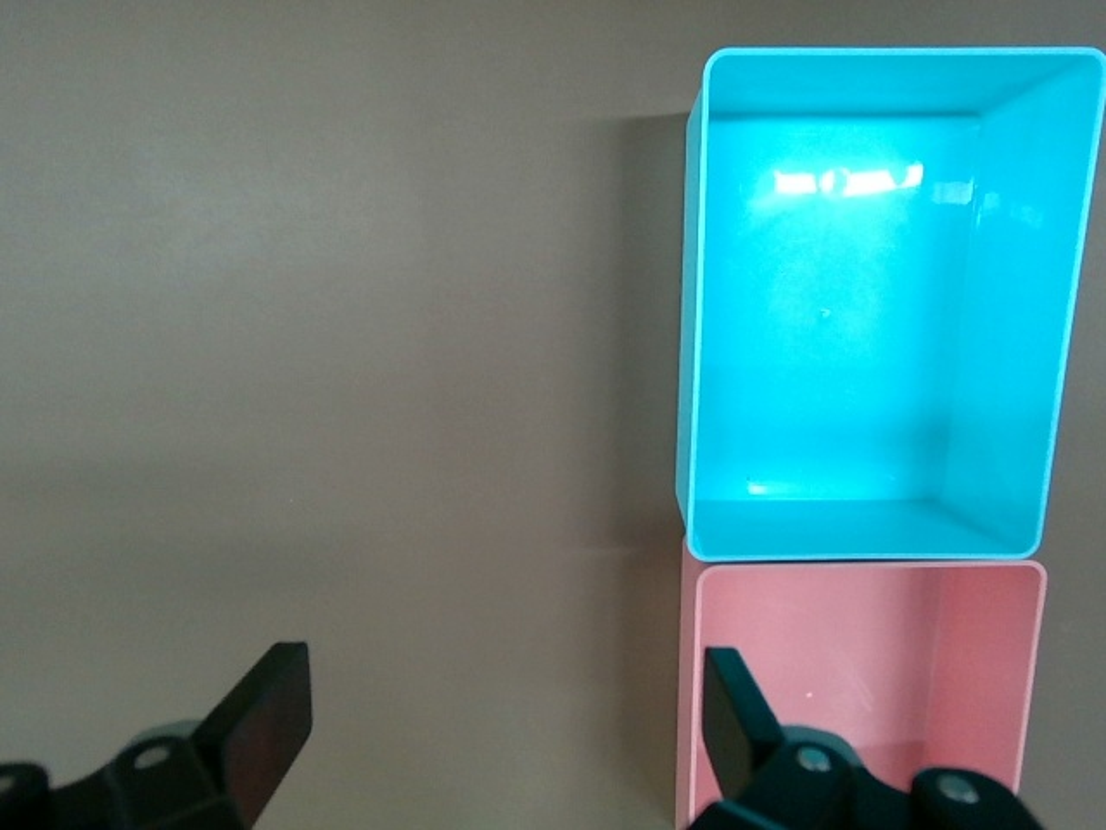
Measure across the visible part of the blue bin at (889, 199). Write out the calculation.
Real size ~ 31.9 cm
Edge pixels: (882, 558), (898, 49)
Size in the image = sqrt((898 - 882)**2 + (558 - 49)**2) = 509 px
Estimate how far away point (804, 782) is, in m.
0.099
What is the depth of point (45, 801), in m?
0.101
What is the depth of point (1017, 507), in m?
0.456
